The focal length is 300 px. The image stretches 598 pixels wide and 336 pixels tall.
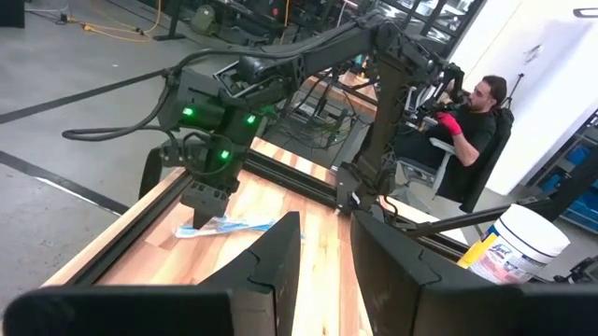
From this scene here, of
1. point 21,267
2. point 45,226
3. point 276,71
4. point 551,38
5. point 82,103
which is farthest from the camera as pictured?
point 551,38

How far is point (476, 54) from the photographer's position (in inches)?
169.83

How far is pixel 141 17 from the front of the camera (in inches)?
169.60

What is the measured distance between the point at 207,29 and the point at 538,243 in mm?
5153

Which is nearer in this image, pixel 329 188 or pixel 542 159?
pixel 329 188

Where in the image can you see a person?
(472,104)

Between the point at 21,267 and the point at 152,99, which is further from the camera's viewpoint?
the point at 152,99

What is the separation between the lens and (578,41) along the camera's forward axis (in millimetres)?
3725

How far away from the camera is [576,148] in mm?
4151

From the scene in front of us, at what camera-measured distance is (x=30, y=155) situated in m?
1.597

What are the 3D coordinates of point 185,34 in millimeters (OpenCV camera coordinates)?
(-1798, -2132, 4682)

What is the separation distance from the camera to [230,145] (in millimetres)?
405

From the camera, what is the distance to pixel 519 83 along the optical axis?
4197 millimetres

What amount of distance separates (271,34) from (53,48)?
2.513 m

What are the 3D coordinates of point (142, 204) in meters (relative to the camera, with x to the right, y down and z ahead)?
(-0.252, 0.054, 0.479)

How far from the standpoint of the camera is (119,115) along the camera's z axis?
7.330ft

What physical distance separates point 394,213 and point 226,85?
53.1 cm

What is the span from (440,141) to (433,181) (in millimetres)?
331
